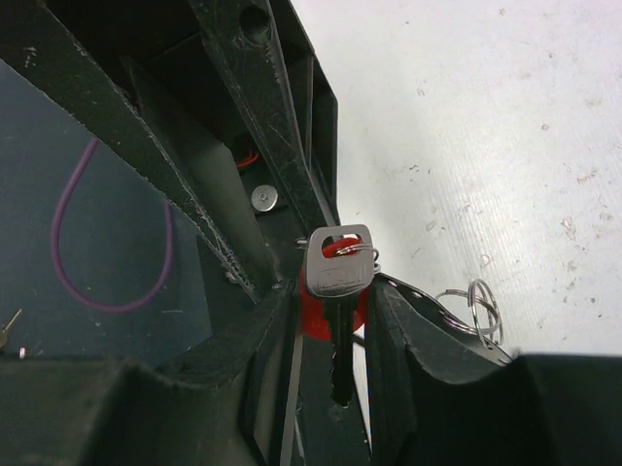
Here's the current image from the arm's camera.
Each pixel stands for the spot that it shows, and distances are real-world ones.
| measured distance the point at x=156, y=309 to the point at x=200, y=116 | 35.4 cm |
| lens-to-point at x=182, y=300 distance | 46.0 cm |
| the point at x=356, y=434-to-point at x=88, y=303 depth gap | 10.8 cm |
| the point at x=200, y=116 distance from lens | 16.0 cm |
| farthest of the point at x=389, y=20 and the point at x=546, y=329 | The point at x=389, y=20 |
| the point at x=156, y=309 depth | 46.7 cm |
